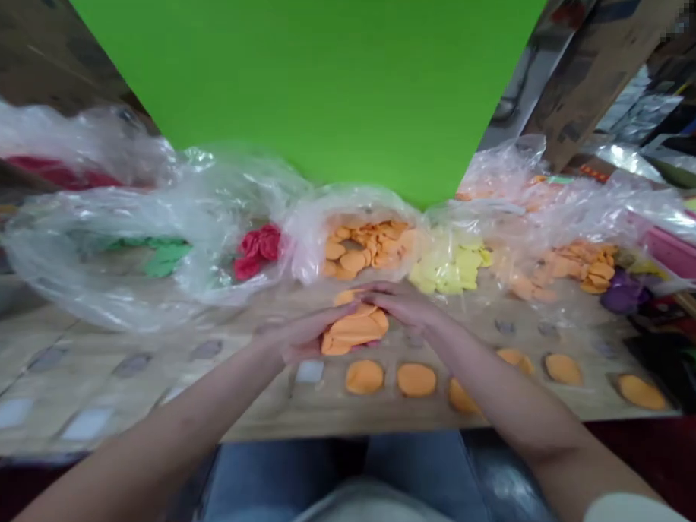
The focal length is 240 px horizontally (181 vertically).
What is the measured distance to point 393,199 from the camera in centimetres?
46.1

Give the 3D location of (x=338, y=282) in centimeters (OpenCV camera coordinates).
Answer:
(-1.7, 5.7, 49.4)

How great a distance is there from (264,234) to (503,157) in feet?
2.294

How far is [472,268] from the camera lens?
53.3 cm

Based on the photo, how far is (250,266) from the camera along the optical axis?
0.540 metres

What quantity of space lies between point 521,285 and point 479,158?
1.523 ft

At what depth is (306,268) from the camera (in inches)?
18.51

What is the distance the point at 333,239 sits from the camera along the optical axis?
0.596 metres

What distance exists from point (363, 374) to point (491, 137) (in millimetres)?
1382

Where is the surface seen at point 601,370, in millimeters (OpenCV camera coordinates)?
(451, 263, 360)

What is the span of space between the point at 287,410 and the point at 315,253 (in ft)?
1.042

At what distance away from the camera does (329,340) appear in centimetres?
30.8

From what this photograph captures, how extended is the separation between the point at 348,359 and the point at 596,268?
644 millimetres

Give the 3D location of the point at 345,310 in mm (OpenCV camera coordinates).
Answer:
(-2, 81, 300)

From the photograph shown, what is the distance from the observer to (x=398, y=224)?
1.995 ft

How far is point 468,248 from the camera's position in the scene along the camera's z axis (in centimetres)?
55.2

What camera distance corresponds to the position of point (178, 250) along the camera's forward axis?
1.982 feet

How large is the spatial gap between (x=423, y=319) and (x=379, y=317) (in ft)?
0.187
